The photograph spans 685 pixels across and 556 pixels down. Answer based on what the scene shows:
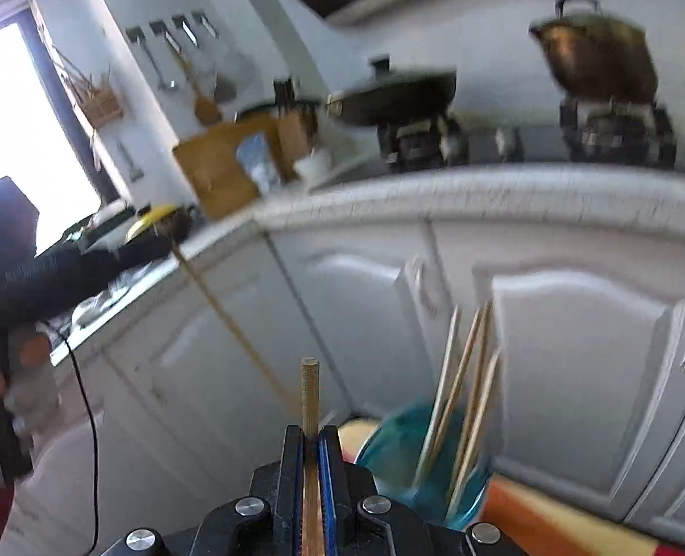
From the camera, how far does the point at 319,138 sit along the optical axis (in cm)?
105.4

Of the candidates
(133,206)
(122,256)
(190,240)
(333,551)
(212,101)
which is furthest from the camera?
(133,206)

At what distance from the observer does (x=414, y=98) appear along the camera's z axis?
0.625m

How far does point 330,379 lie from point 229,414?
0.333 m

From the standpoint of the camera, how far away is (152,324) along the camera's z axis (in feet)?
2.106

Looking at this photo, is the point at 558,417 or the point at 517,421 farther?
the point at 517,421

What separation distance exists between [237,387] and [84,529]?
549 mm

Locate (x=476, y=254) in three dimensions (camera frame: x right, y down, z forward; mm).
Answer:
(194, -40, 483)

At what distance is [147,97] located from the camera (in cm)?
89.4

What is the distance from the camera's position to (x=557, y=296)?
0.417 m

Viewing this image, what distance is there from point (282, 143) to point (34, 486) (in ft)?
3.871

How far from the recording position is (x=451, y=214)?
47.5 centimetres

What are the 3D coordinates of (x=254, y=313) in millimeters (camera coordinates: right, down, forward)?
(-210, 82, 821)

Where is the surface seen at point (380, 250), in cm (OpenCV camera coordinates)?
(6.7, -5.0, 61.2)

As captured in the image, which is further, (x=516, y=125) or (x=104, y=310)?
(x=516, y=125)

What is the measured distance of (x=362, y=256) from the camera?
65.2cm

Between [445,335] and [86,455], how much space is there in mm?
784

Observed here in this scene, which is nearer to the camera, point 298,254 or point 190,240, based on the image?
point 298,254

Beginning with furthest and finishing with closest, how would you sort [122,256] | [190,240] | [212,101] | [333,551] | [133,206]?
[133,206] > [212,101] > [190,240] > [122,256] > [333,551]

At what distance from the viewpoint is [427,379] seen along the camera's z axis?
718mm

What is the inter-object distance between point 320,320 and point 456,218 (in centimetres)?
50.8

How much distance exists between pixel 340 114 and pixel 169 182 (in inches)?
29.40

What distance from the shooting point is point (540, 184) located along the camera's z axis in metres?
0.341
